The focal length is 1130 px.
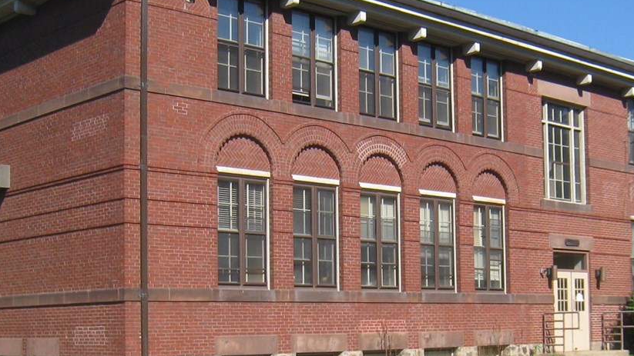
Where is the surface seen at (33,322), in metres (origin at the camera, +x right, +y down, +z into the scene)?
(-5.28, 2.71, 21.83)

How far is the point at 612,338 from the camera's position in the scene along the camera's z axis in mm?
29189

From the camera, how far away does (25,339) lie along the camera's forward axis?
22.1m

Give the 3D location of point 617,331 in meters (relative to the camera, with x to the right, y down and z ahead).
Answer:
(7.93, 4.07, 29.34)

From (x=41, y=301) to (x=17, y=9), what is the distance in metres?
5.58

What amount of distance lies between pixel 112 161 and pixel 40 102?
309cm

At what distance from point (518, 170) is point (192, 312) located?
992 centimetres

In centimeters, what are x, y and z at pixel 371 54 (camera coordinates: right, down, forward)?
(114, -258, 2363)

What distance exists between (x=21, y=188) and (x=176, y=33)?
15.5 feet

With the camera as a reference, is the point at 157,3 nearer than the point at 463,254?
Yes

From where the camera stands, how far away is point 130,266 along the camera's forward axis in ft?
63.5

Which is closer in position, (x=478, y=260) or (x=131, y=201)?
(x=131, y=201)

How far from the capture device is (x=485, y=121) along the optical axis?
86.0ft

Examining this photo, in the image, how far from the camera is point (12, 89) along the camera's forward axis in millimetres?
22974

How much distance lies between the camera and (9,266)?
22769 millimetres

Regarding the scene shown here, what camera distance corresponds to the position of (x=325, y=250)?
22.4m

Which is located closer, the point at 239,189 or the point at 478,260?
the point at 239,189

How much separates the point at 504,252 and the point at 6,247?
11000mm

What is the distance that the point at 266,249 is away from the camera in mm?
21339

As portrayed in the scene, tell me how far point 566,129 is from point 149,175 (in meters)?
13.2

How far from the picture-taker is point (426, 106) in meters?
24.8
